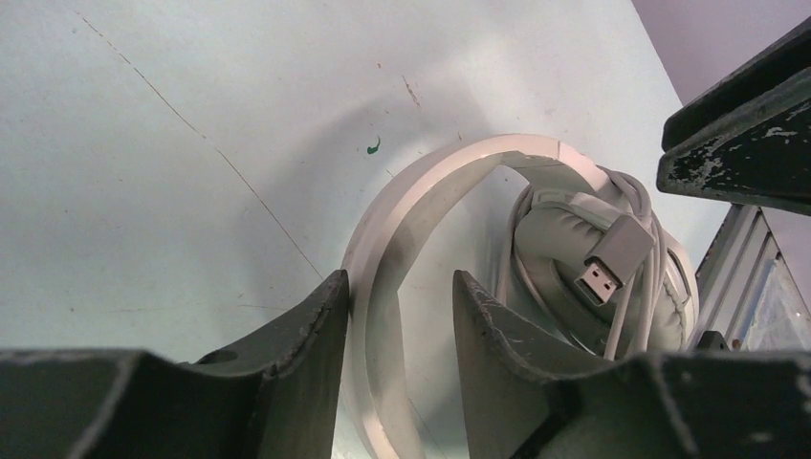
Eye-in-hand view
Q1. can u tell if the white headset is left or right of gripper
Tell me briefly.
A1. Right, I think.

Q2. Is the separation between the ear cup near (x=556, y=239) and the tool tip below 20 centimeters? (Y/N)
A2. Y.

Q3. Tell me the along-axis distance from the gripper's tips to the white headset. Tell me briefly.
A3. About 4.8 centimeters.

